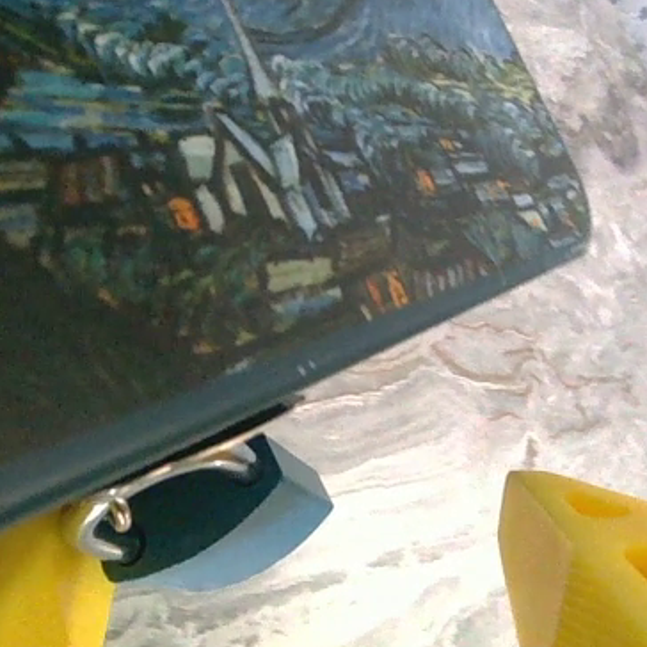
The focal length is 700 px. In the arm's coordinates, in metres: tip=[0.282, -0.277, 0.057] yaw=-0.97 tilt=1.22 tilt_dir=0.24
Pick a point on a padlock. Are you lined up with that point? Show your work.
Padlock: pixel (199, 511)
Where the gripper would land, going straight down: (142, 559)
Gap right in the image ≈ -0.019 m (as if seen from straight overhead; perspective puts the point's pixel right of the landing spot)
Gap up in the image ≈ -0.005 m (as if seen from straight overhead; perspective puts the point's pixel above the landing spot)
Image right, in the arm's axes = (cos(yaw), sin(yaw)) = (cos(-0.97), sin(-0.97)) = (0.565, -0.825)
Image up, in the arm's axes = (-sin(yaw), cos(yaw)) = (0.825, 0.565)
Move = gap right × image right + gap up × image up = -0.019 × (0.565, -0.825) + (-0.005) × (0.825, 0.565) = (-0.015, 0.013) m
Goal = tip + move = (0.282, -0.277) + (-0.015, 0.013) = (0.267, -0.264) m
Length of the move = √((-0.015)² + 0.013²) = 0.01985 m
Lined up (within 0.02 m)? 0.01985 < 0.02, so yes
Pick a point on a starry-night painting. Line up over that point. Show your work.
Starry-night painting: pixel (134, 123)
Where the gripper would land, going straight down: (142, 559)
Gap right in the image ≈ -0.047 m
Gap up in the image ≈ 0.018 m
Image right, in the arm's axes = (cos(yaw), sin(yaw)) = (cos(-0.97), sin(-0.97)) = (0.565, -0.825)
Image up, in the arm's axes = (-sin(yaw), cos(yaw)) = (0.825, 0.565)
Move = gap right × image right + gap up × image up = -0.047 × (0.565, -0.825) + 0.018 × (0.825, 0.565) = (-0.012, 0.049) m
Goal = tip + move = (0.282, -0.277) + (-0.012, 0.049) = (0.270, -0.228) m
Length of the move = √((-0.012)² + 0.049²) = 0.050 m
Lined up before moving (within 0.02 m)? 0.050 ≥ 0.02, so no
